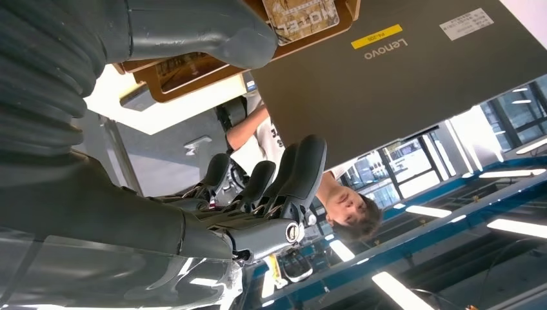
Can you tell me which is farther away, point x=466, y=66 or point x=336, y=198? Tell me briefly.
It would be point x=336, y=198.
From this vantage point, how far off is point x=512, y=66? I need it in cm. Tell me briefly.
Around 35.8 cm.
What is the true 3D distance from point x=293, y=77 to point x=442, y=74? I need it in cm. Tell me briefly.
Looks like 19.2 cm.
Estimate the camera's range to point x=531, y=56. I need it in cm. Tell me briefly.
Point x=531, y=56 sits about 36.1 cm away.
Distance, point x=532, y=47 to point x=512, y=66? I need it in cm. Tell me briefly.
Just about 4.0 cm.
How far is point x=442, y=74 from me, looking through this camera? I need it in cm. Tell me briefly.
35.7 cm.
